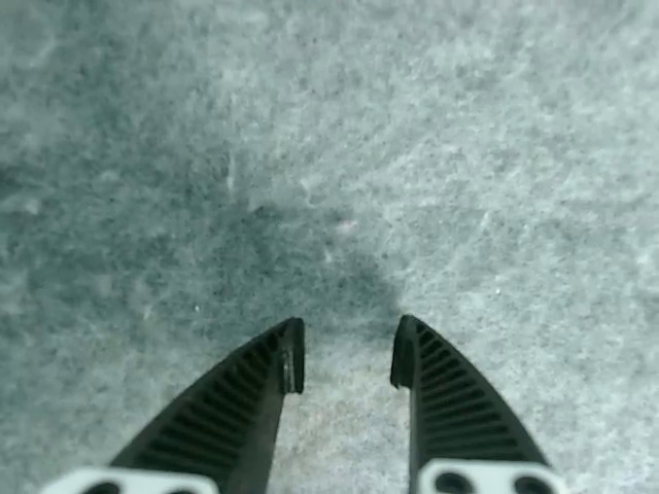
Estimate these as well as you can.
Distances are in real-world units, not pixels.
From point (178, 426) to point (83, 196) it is 81 millimetres.
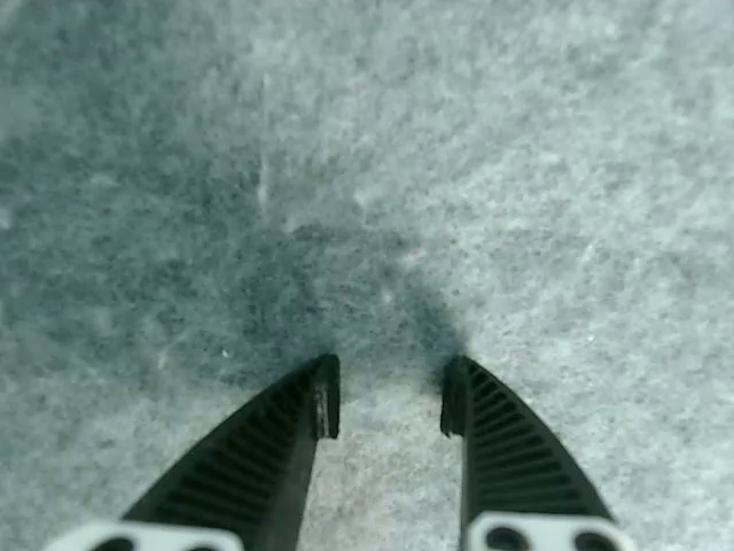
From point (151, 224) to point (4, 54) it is 45 millimetres.
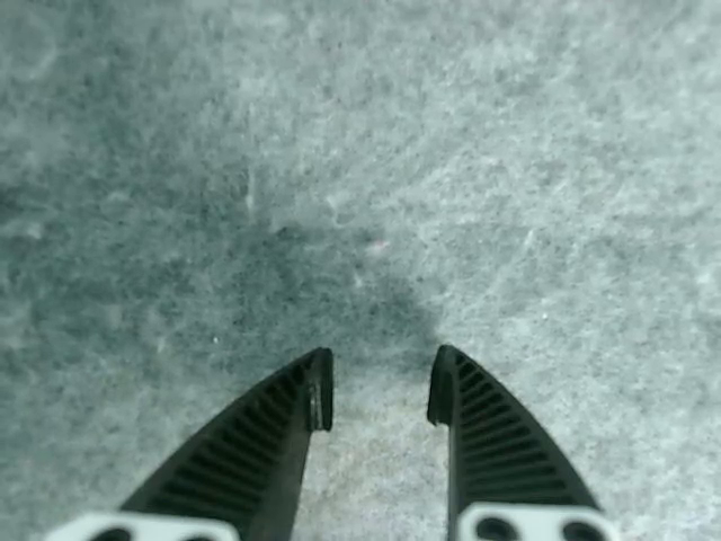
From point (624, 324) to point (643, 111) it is 54 millimetres.
